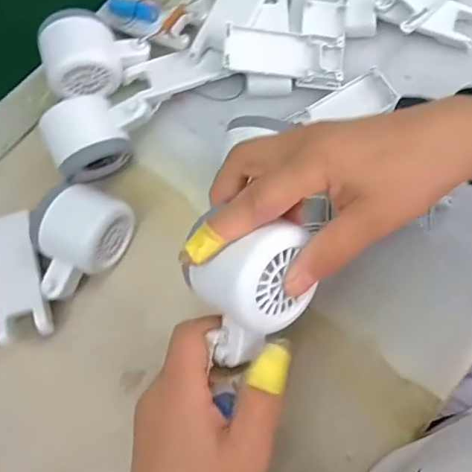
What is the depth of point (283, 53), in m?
0.424
